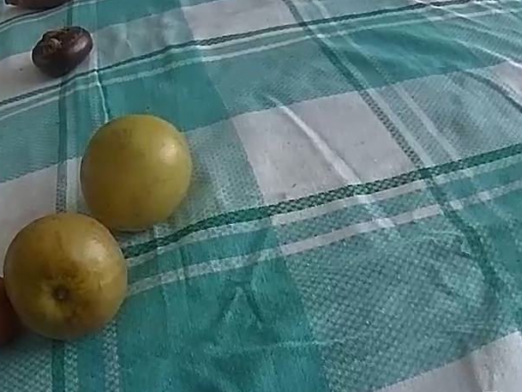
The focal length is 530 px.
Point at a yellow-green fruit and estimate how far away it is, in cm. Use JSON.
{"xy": [134, 168], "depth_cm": 21.4}
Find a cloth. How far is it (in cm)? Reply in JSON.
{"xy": [477, 160], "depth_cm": 23.9}
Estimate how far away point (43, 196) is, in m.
0.264
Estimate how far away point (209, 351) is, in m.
0.191
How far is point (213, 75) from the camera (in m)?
0.319
